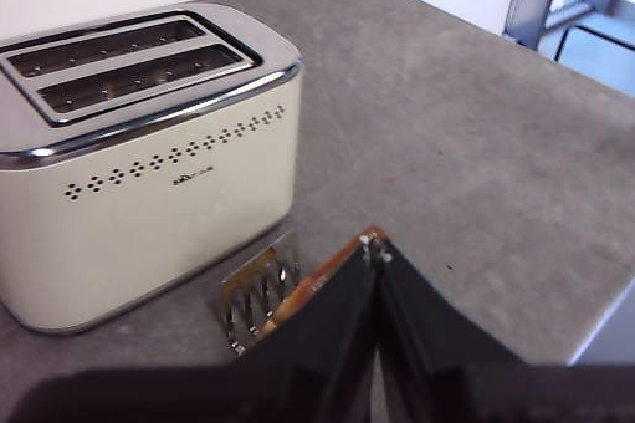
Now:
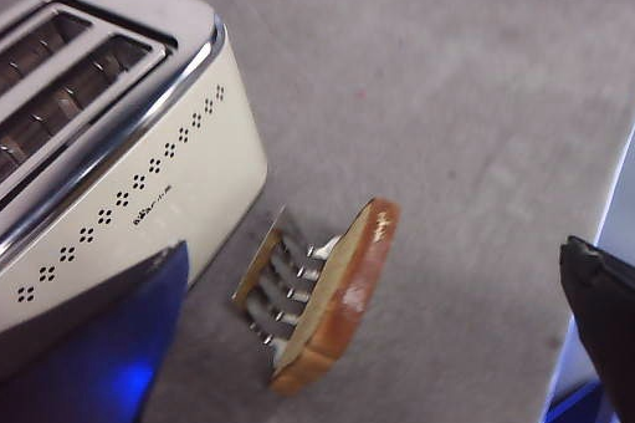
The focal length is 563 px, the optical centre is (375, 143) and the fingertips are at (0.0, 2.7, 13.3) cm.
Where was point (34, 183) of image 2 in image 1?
[117, 111]
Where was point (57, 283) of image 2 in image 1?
[99, 196]
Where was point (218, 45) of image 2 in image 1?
[291, 74]
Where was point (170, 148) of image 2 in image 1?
[226, 135]
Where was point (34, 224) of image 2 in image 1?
[105, 138]
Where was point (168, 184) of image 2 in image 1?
[211, 165]
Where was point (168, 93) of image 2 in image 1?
[239, 91]
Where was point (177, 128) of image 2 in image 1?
[236, 121]
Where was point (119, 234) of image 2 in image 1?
[160, 184]
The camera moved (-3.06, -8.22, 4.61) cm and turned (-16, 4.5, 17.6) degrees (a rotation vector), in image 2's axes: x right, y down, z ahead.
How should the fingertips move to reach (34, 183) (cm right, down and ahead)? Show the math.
Same point in image 1: (117, 111)
Lens distortion: small
Without the rotation = (117, 111) rotated by (16, -4.5, -17.6) degrees = (29, 40)
Disparity in y = 40 - 183 = -143 px
Pixels from centre = 40 - 143 = -103 px
Depth = (focal length * move down - pixels from centre * move ahead) / disparity = (563 * (-8.22) - (-103) * 4.61) / (-143) = (-4627.86 - (-474.83)) / (-143) = -4153.03 / (-143) = 29.0 cm
Right of the camera = (x - centre x) * depth / focal length = (34 - 375) * 29.0 / 563 = -17.6 cm
Down from the camera = (y - centre y) * depth / focal length = (183 - 143) * 29.0 / 563 = 2.1 cm
Offset = (right, down, depth) - fingertips = (-17.6, 2.1, 29.0) - (0.0, 2.7, 13.3) = (-17.6, -0.6, 15.7) cm
Between the fingers? no
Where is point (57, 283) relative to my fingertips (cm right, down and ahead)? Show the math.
Same point in image 1: (99, 196)
Lens distortion: small
Without the rotation = (99, 196) rotated by (16, -4.5, -17.6) degrees = (51, 130)
Disparity in y = 130 - 283 = -153 px
Pixels from centre = 130 - 143 = -13 px
Depth = (focal length * move down - pixels from centre * move ahead) / disparity = (563 * (-8.22) - (-13) * 4.61) / (-153) = (-4627.86 - (-59.93)) / (-153) = -4567.93 / (-153) = 29.9 cm
Right of the camera ≈ -16.8 cm
Down from the camera ≈ 7.3 cm
Offset = (right, down, depth) - fingertips = (-16.8, 7.3, 29.9) - (0.0, 2.7, 13.3) = (-16.8, 4.6, 16.6) cm
Between the fingers? no
